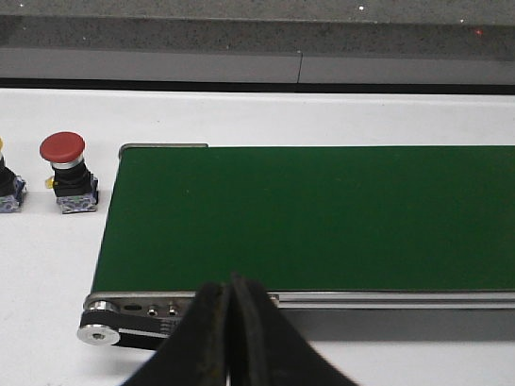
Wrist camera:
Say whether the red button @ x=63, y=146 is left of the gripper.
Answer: Yes.
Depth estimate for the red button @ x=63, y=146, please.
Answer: About 40.8 cm.
